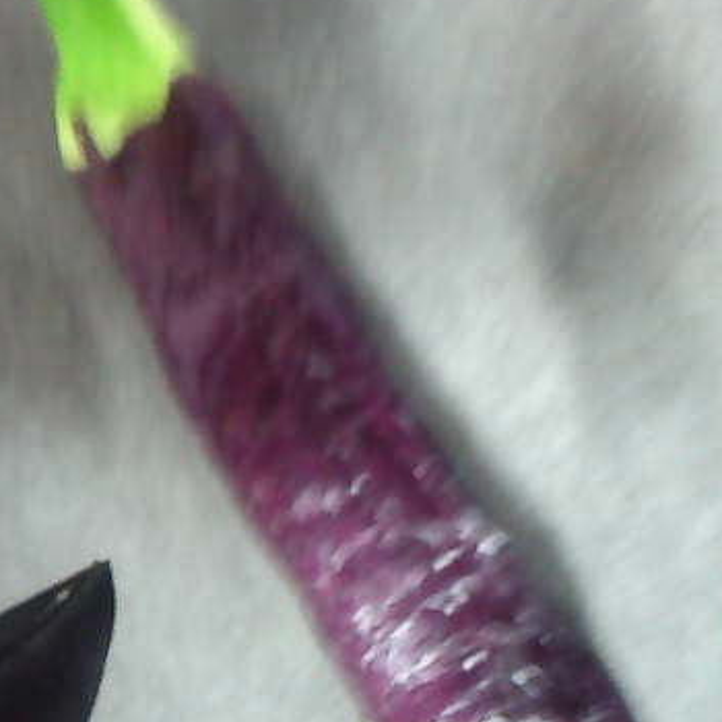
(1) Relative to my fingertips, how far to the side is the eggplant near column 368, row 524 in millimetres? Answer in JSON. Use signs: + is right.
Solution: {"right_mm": -9}
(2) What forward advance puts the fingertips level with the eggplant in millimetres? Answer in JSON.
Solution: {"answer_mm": 18}
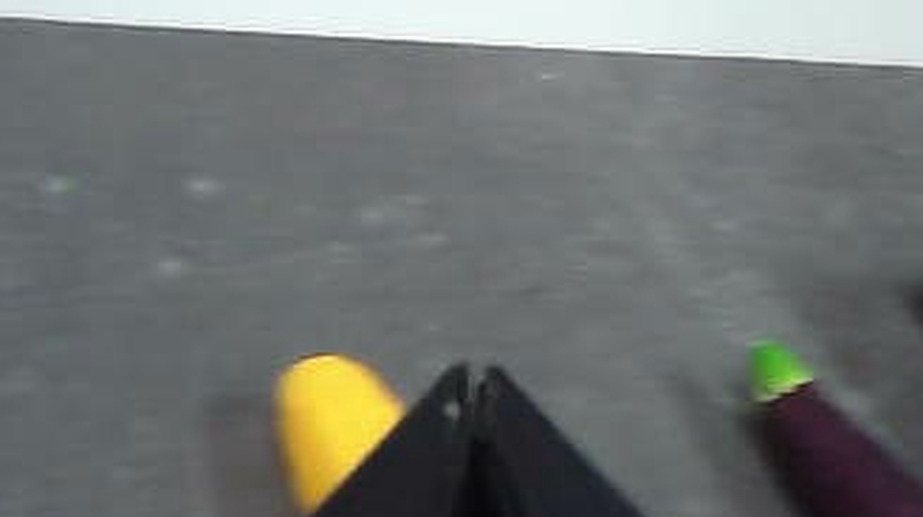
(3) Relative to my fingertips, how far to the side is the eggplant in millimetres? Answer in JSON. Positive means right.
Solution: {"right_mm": 140}
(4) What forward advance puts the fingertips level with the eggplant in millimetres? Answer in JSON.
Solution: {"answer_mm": 238}
